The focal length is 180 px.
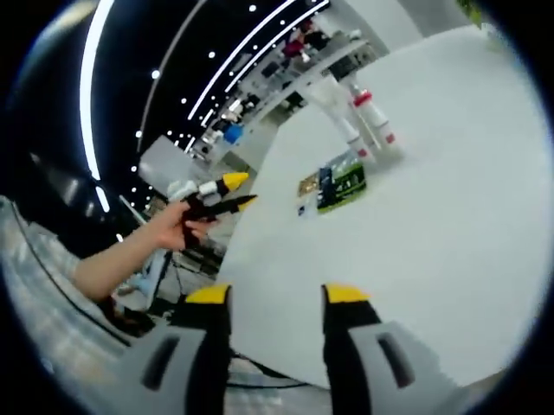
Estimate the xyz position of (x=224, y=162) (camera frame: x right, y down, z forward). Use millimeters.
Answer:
(-1054, -890, 3475)

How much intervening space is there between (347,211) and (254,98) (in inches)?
210.69

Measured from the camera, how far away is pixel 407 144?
0.865ft

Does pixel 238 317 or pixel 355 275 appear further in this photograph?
pixel 238 317

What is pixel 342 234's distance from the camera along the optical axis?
285mm

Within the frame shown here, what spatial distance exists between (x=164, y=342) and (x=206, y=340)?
18mm

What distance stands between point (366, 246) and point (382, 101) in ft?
1.438

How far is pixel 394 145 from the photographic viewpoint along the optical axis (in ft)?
0.805

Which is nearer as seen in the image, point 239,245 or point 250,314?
point 250,314

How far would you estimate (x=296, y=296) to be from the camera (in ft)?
0.910

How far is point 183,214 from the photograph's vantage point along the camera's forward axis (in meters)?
0.309

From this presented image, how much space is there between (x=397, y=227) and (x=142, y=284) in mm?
931

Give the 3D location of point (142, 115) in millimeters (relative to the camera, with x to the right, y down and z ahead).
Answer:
(-2702, -1828, 2545)

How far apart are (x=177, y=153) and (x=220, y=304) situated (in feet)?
15.876

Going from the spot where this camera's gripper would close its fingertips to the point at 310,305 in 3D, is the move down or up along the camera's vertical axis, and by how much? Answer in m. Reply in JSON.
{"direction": "down", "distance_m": 0.098}

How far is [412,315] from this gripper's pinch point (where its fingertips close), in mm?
153

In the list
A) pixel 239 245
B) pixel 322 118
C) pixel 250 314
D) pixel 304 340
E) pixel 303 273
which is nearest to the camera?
pixel 304 340

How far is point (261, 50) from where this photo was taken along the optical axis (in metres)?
3.801

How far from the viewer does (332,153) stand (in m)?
0.448

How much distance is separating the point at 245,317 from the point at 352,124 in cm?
43.5

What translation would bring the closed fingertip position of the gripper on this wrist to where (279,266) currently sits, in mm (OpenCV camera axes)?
(-7, 68, 229)

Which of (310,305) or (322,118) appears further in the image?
(322,118)

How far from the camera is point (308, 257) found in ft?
1.026

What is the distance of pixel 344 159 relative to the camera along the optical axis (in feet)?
1.284

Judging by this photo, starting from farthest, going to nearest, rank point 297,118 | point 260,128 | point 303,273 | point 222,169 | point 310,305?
point 222,169 → point 260,128 → point 297,118 → point 303,273 → point 310,305

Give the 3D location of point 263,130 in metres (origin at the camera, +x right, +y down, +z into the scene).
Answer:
(-0.201, -1.139, 2.541)

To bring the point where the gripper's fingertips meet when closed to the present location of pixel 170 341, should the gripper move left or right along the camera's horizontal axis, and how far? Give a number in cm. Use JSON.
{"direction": "left", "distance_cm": 5.3}
